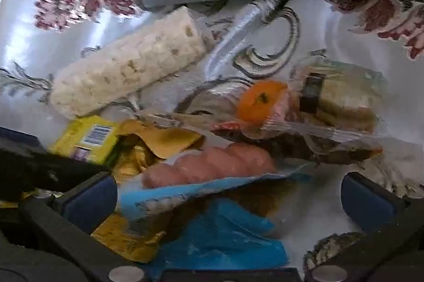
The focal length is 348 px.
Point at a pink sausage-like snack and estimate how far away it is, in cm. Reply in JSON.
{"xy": [210, 164], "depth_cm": 16.0}
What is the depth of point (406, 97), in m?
0.181
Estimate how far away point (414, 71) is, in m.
0.188
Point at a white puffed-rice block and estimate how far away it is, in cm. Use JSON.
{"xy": [128, 63], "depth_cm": 23.6}
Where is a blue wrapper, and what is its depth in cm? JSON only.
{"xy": [225, 239], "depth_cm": 13.6}
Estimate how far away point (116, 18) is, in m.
0.332
